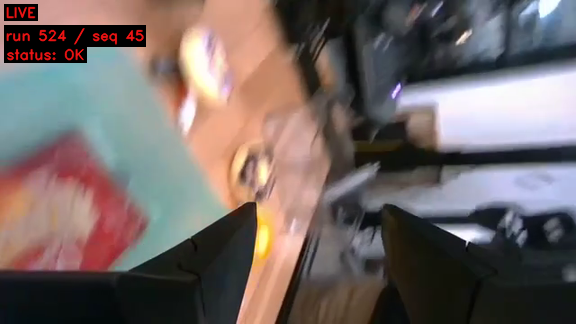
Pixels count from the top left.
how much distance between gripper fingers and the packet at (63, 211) Approx. 21.1 cm.
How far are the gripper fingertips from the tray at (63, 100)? Approx. 23.2 cm.
